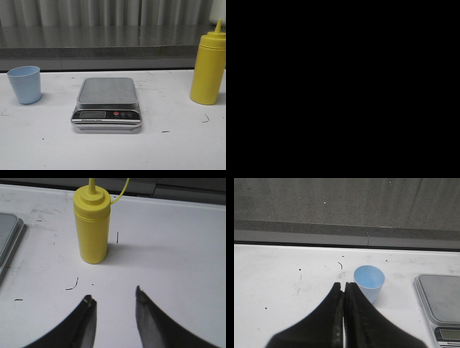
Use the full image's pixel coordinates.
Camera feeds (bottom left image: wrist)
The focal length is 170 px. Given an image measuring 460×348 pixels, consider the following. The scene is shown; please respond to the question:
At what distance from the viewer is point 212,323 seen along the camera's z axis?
1.151 feet

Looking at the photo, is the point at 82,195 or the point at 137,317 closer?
the point at 137,317

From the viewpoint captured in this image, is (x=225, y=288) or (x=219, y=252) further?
(x=219, y=252)

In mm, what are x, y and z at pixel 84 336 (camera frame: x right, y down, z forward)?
(-12, 33, 75)

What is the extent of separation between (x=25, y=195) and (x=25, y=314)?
343 mm

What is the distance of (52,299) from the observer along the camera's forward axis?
35.2cm

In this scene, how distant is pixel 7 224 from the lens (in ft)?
1.300

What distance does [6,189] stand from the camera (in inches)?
20.06

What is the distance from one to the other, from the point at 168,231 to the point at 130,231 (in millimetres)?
103

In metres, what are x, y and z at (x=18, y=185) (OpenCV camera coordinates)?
(-0.279, -0.217, 0.522)

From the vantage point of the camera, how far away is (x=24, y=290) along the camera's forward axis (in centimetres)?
35.7

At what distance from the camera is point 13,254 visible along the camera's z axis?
399 mm

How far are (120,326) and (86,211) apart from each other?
22.0cm

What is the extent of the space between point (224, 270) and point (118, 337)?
0.299 meters

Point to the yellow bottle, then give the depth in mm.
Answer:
(91, 227), 294 mm

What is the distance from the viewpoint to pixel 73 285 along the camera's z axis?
372 mm

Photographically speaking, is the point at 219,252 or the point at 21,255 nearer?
the point at 21,255

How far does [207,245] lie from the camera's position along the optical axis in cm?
45.8
